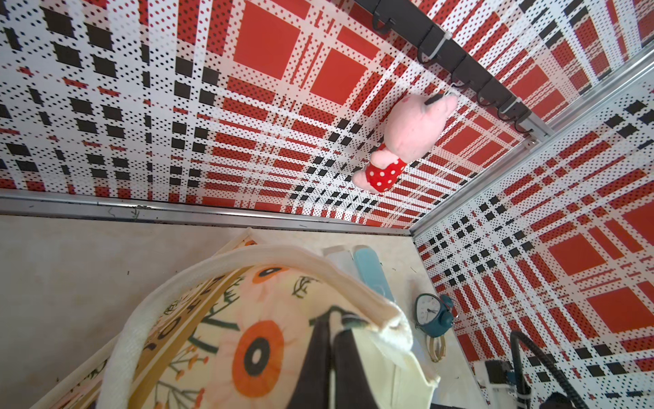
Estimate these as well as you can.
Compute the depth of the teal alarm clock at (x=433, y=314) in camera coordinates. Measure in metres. 0.579 metres from the camera.
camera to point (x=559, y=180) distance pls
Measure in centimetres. The camera is 57.2 centimetres from point (x=559, y=180).
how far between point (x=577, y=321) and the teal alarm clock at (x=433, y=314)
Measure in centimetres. It comes to 31.0 centimetres.
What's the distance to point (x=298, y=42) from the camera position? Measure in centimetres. That's 30.6 centimetres.
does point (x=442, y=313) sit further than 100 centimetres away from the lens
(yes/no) No.
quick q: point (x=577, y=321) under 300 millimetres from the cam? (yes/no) No.
